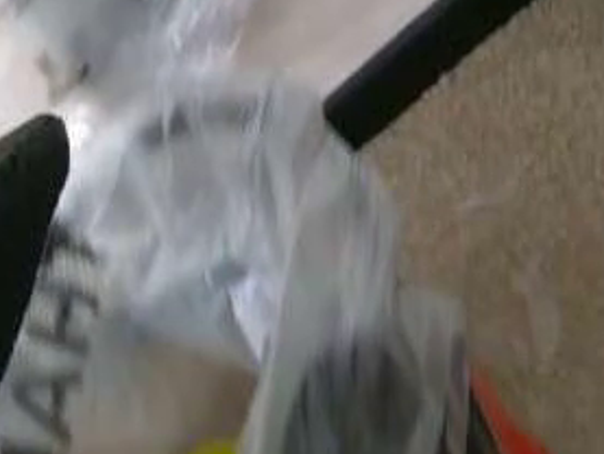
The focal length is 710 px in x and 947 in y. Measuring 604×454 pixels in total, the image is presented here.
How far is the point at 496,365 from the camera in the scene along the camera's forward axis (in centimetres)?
46.7

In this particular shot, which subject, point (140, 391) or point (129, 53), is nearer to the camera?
point (140, 391)

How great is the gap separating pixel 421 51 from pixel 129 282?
315 millimetres

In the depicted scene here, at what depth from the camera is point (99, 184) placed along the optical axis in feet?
1.010

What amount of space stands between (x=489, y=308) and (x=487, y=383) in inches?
1.49

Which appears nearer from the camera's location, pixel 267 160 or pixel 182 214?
pixel 267 160

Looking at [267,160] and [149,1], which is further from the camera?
[149,1]

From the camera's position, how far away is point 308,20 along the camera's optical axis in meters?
0.517

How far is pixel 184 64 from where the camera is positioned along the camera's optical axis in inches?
17.11

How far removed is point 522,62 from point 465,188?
0.084 metres

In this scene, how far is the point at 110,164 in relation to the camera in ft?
0.995

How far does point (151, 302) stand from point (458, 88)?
0.325 meters

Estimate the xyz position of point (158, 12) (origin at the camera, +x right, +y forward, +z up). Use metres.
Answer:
(-0.088, 0.422, 0.098)

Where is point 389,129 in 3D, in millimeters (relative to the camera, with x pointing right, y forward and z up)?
(72, 586, 61)

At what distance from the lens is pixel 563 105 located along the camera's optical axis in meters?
0.493

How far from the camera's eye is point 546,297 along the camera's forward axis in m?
0.460

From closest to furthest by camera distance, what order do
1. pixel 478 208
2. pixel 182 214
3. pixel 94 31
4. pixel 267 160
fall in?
pixel 267 160
pixel 182 214
pixel 94 31
pixel 478 208

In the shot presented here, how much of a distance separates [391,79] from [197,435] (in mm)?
303

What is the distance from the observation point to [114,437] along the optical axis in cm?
32.4

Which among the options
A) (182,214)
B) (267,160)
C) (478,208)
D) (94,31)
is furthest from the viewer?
(478,208)

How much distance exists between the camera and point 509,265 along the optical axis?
0.483 meters

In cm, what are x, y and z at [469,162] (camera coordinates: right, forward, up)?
(12.5, 52.7, 3.7)

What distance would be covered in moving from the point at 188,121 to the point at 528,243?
11.09 inches
